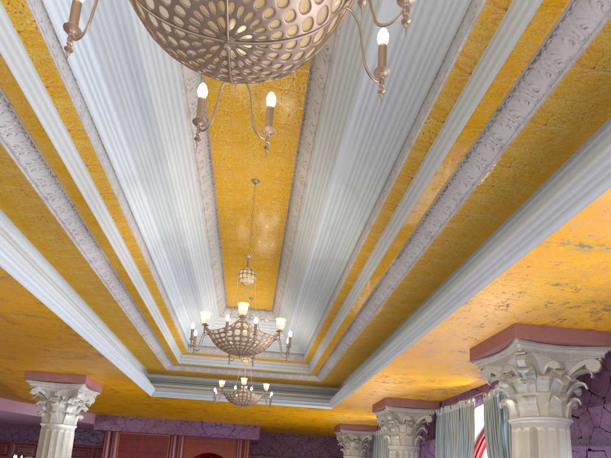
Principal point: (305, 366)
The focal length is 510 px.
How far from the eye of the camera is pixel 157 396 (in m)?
11.2

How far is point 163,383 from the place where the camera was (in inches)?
455

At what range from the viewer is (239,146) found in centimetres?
527

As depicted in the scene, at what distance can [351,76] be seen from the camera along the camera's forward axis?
3.75m

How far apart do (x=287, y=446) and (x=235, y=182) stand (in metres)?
13.3

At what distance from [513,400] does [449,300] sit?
1405 mm

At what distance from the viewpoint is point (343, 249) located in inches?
242

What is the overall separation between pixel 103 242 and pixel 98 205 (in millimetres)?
566

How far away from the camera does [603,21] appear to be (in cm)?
240

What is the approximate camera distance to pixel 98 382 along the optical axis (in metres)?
9.79

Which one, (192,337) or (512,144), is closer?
(512,144)

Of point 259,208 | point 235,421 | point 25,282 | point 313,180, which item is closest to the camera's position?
point 25,282

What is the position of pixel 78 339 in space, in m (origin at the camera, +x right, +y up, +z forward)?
(-2.93, 0.35, 6.59)

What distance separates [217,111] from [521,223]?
298 cm

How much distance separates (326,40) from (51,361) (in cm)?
767

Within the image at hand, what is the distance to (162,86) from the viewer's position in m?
4.00

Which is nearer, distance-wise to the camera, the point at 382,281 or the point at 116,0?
the point at 116,0

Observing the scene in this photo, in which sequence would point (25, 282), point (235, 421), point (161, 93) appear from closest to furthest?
point (161, 93), point (25, 282), point (235, 421)

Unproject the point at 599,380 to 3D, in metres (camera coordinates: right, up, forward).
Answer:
(3.07, -0.15, 5.34)

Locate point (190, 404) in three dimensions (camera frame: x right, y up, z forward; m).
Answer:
(-2.74, -0.91, 12.14)

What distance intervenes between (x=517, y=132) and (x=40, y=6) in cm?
294

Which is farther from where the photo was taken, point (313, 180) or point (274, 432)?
point (274, 432)

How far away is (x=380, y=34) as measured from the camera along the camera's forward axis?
5.71ft
